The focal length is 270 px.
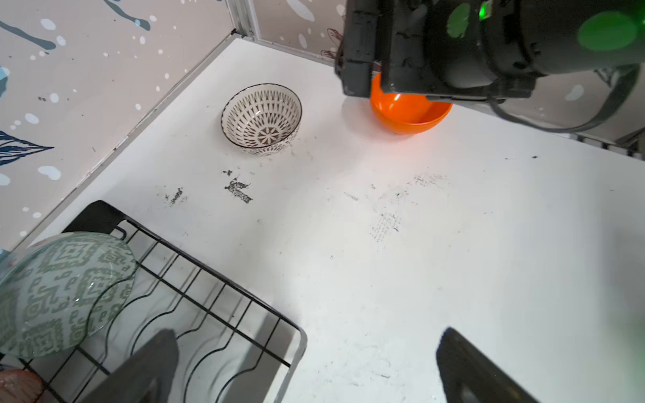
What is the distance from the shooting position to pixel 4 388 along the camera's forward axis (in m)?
0.21

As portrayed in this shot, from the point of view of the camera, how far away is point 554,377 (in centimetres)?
27.9

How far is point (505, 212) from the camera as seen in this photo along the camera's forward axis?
354 mm

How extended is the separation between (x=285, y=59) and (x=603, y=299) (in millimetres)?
549

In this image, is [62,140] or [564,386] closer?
[564,386]

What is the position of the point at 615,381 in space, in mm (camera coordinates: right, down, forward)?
(272, 156, 278)

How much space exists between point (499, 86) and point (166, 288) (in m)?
0.36

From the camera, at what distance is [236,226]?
13.89 inches

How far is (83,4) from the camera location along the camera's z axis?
33.8 cm

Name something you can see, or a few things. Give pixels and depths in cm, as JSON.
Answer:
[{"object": "grey bowl", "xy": [57, 293], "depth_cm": 27.8}]

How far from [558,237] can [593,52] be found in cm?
30.9

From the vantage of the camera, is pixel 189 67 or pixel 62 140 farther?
pixel 189 67

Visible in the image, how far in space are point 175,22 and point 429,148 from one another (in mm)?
493

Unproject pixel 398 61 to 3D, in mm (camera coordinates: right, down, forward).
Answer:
(47, -82, 167)

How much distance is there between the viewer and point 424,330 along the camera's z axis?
0.976 ft

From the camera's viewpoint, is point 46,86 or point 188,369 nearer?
point 188,369

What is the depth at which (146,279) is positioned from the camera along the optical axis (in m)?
0.32

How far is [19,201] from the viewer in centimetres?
35.4
